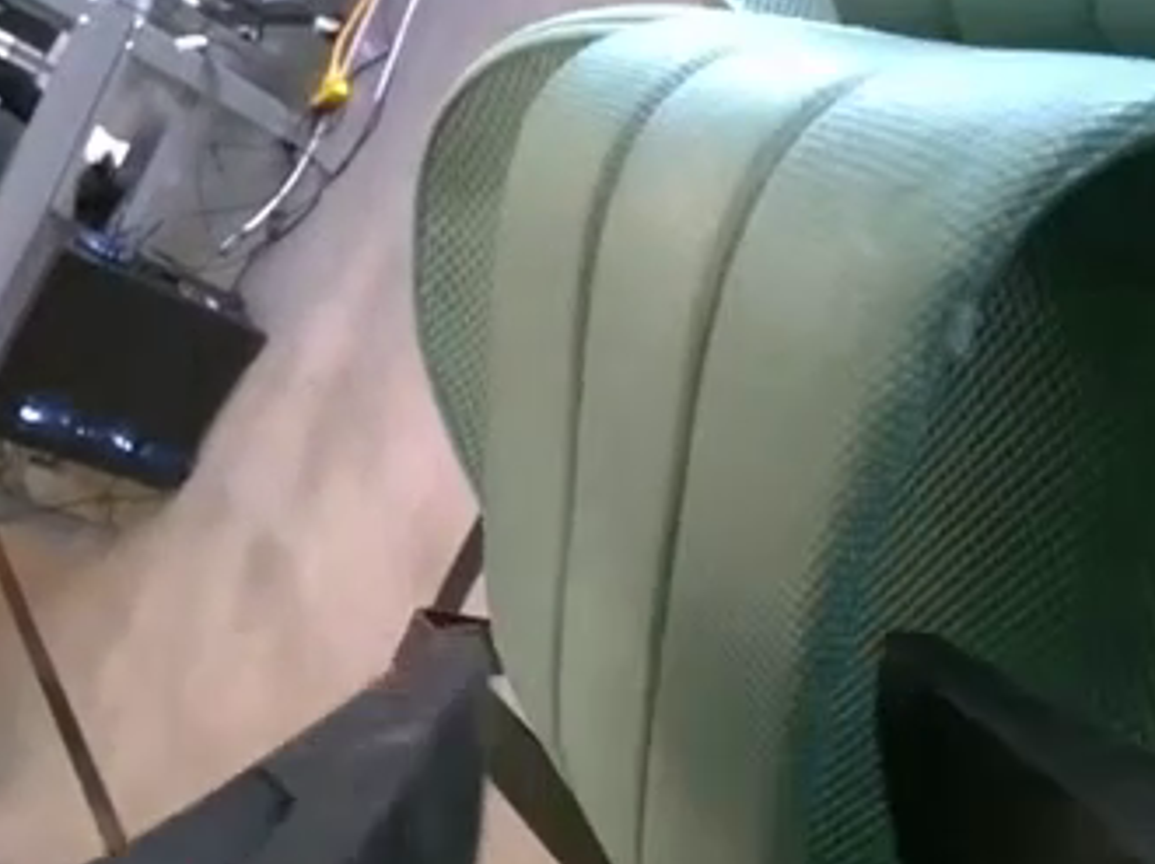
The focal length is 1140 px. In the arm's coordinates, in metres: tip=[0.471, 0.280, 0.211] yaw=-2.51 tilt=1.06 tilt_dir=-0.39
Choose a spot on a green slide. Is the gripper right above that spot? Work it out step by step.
Green slide: pixel (782, 449)
Spot straight below the gripper: (691, 687)
Gap right in the image ~ 0.020 m
Gap up in the image ~ 0.014 m
Image right, in the arm's axes = (cos(yaw), sin(yaw)) = (cos(-2.51), sin(-2.51)) = (-0.807, -0.590)
Image up, in the arm's axes = (-sin(yaw), cos(yaw)) = (0.590, -0.807)
Move = gap right * image right + gap up * image up = 0.020 * (-0.807, -0.590) + 0.014 * (0.590, -0.807) = (-0.008, -0.023) m
Target = tip + move = (0.471, 0.280) + (-0.008, -0.023) = (0.463, 0.257) m
Length of the move = sqrt((-0.008)**2 + (-0.023)**2) = 0.024 m
Lined up (within 0.02 m)? 0.024 >= 0.02, so no
